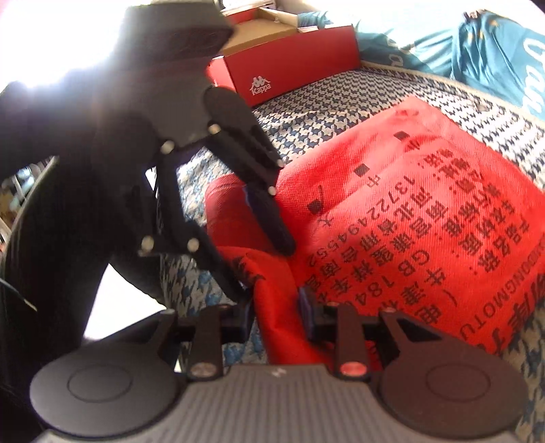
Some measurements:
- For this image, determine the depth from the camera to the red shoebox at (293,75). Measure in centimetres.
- Estimated at 43 centimetres.
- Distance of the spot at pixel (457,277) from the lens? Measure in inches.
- Maybe 4 inches.
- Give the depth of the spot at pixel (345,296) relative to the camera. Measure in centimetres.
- 15 centimetres.
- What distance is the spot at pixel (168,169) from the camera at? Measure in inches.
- Approximately 5 inches.
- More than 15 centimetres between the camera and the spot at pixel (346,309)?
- No.
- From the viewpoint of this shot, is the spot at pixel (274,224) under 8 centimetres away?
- No.
